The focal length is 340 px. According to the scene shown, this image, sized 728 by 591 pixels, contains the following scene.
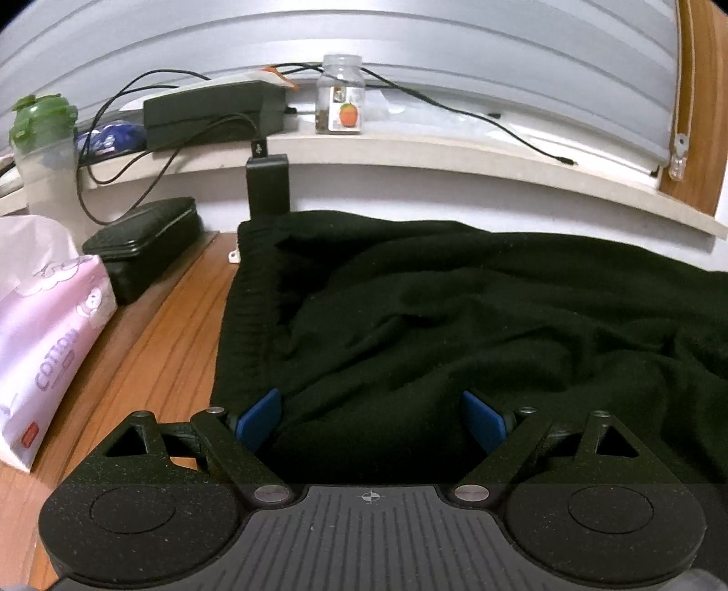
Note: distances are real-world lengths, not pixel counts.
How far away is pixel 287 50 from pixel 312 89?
64 millimetres

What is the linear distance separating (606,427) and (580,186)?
1.186ft

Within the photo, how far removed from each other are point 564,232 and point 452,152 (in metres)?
0.213

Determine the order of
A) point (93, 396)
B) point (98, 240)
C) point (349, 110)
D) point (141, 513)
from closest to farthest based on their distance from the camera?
point (141, 513)
point (93, 396)
point (98, 240)
point (349, 110)

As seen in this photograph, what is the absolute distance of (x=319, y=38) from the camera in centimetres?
31.9

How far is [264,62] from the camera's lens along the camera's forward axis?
12.96 inches

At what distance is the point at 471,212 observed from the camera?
1.266 feet

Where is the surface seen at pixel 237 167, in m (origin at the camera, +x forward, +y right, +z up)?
(0.293, -0.130, 0.138)

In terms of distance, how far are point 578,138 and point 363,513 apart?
574mm

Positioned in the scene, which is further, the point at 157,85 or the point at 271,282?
the point at 157,85

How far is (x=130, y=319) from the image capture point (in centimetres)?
22.0

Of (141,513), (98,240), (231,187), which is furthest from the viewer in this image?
(231,187)

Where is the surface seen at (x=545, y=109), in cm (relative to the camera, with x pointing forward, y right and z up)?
(37.7, 24.7, 28.5)

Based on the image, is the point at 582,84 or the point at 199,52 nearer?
the point at 199,52

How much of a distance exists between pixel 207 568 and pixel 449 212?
0.398 meters

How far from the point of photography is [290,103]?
1.237ft

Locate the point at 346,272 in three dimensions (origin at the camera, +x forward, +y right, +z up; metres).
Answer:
(0.222, -0.016, 0.024)

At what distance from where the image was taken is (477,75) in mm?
354

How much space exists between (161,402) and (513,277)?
9.42 inches

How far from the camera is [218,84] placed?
0.799 feet

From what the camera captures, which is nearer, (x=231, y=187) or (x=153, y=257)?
(x=153, y=257)

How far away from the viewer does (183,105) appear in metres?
0.247

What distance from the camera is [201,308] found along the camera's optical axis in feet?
0.791
